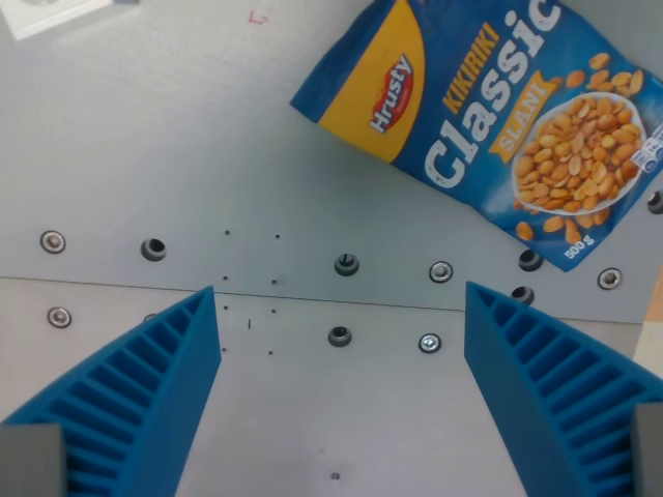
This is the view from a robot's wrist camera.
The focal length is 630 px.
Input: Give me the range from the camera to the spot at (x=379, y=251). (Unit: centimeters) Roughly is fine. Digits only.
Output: 45
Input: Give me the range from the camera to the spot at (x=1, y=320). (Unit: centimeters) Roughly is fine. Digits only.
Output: 47
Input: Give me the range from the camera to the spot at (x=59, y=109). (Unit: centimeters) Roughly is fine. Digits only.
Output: 41
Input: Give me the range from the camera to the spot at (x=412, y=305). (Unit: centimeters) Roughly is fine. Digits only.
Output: 47
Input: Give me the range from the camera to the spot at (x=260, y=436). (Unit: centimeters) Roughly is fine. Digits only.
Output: 51
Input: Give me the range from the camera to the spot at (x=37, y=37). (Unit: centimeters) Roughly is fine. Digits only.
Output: 39
